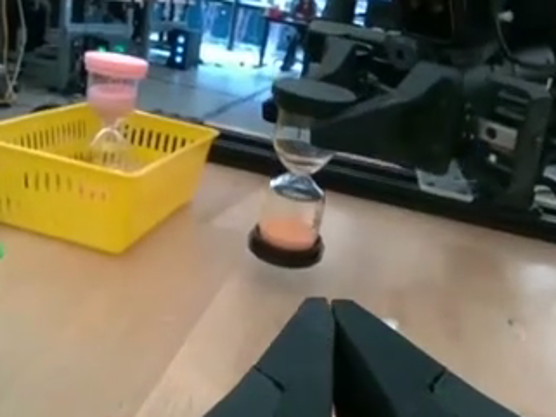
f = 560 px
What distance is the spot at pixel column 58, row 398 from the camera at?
0.215 meters
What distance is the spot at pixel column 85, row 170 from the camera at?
0.307 meters
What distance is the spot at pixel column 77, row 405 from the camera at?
0.214 meters
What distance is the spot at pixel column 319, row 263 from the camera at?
0.378 meters
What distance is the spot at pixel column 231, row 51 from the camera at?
4.478 meters
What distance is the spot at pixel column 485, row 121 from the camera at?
0.290 meters
